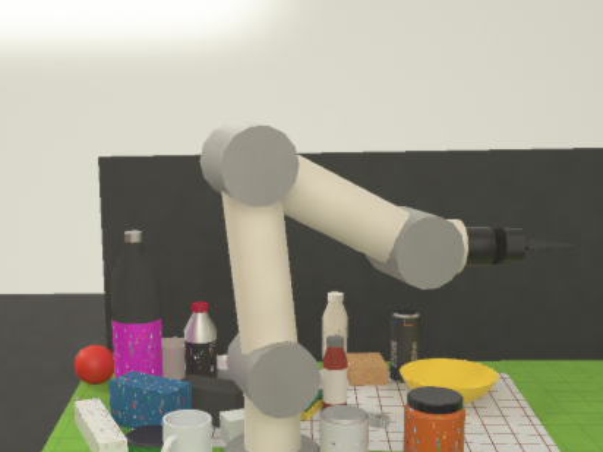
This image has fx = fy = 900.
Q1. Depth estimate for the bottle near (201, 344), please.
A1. 5.4 ft

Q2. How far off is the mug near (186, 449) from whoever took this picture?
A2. 4.1 ft

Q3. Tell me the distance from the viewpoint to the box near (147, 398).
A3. 4.8 ft

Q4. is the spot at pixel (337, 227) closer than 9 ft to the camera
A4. yes

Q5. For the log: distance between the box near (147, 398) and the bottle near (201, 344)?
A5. 0.7 ft

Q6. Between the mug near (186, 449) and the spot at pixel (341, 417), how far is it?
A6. 0.7 ft

